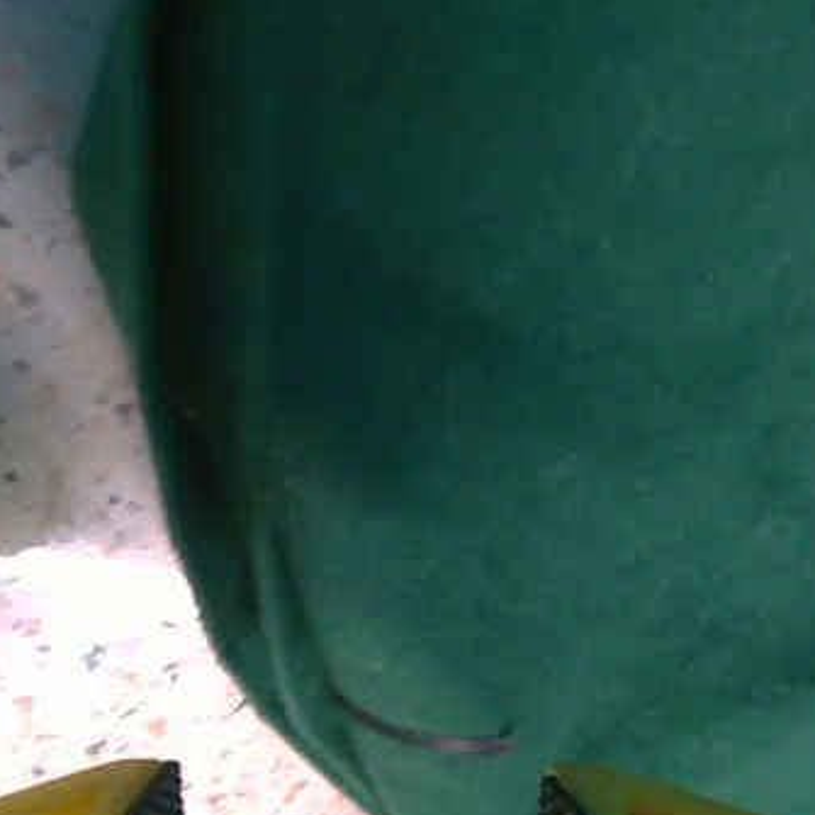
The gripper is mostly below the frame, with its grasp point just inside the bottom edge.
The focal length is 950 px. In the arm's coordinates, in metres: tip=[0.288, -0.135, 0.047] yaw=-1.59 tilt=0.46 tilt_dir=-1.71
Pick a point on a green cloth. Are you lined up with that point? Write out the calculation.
Green cloth: at (611, 266)
Spot straight below the gripper: (251, 633)
Gap right in the picture ≈ 0.050 m
Gap up in the picture ≈ 0.038 m
Picture right, in the arm's axes = (cos(yaw), sin(yaw)) = (cos(-1.59), sin(-1.59)) = (-0.019, -1.000)
Picture up, in the arm's axes = (-sin(yaw), cos(yaw)) = (1.000, -0.019)
Move = gap right · picture right + gap up · picture up = 0.050 · (-0.019, -1.000) + 0.038 · (1.000, -0.019) = (0.037, -0.051) m
Target = tip + move = (0.288, -0.135) + (0.037, -0.051) = (0.325, -0.186) m
Length of the move = √(0.037² + (-0.051)²) = 0.063 m
Lined up (within 0.02 m)? 0.063 ≥ 0.02, so no
